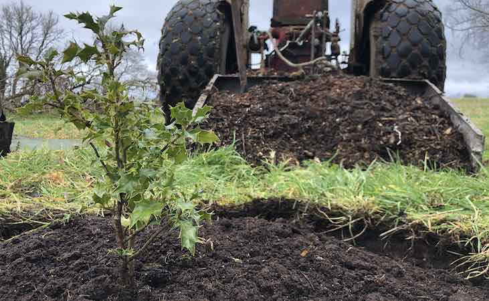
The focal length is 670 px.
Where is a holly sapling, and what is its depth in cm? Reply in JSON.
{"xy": [124, 140], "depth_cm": 112.2}
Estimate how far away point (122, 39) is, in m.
1.122
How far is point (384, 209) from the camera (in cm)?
147.3
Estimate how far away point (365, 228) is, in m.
1.447
